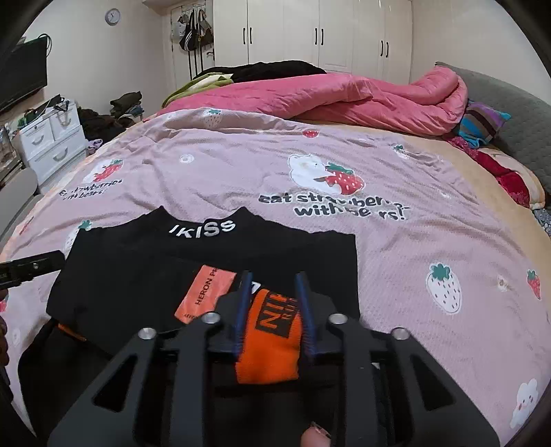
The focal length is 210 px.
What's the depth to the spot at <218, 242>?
Looks like 25.1 cm.
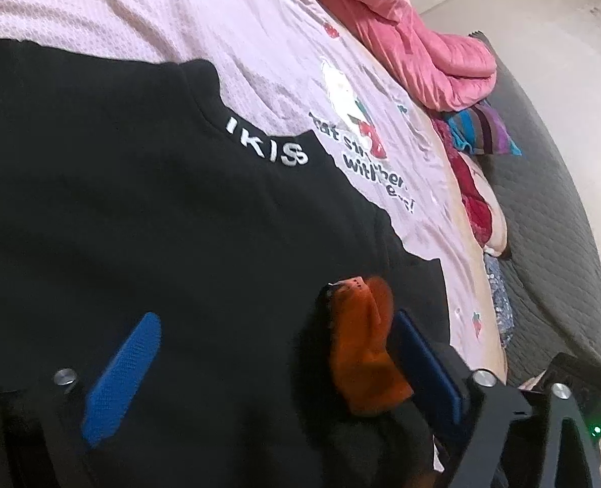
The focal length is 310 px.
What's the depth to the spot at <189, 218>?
Looks like 14.8 cm.
